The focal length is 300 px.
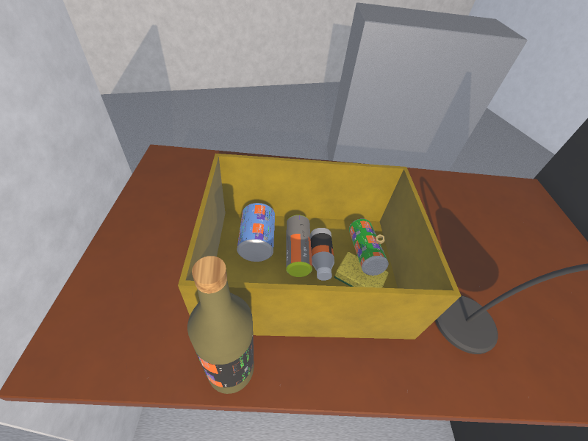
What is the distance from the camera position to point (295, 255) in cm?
59.1

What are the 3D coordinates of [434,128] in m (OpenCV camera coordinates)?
(0.951, -0.626, 2.014)

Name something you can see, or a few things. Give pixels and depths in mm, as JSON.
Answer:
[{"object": "can", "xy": [256, 232], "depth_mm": 592}, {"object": "sponge", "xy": [356, 275], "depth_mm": 602}, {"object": "bottle", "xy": [221, 328], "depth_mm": 316}]

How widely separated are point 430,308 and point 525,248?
46.2 cm

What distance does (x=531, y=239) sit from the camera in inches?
29.89

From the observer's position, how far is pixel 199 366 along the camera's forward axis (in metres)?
0.49

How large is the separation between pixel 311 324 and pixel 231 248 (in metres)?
0.25

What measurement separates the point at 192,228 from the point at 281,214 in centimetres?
21.0

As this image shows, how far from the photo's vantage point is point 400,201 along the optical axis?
2.064 feet

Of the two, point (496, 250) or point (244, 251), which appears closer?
point (244, 251)

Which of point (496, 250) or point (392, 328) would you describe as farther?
point (496, 250)

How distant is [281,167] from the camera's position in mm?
618

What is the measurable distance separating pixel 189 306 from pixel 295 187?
0.33 metres

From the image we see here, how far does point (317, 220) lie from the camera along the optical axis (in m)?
0.73

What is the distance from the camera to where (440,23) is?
1676mm

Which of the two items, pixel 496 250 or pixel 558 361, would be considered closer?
pixel 558 361

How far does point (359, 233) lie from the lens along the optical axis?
640mm

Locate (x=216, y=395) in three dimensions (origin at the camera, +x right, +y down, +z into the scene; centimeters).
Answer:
(-12.2, 27.5, 46.5)
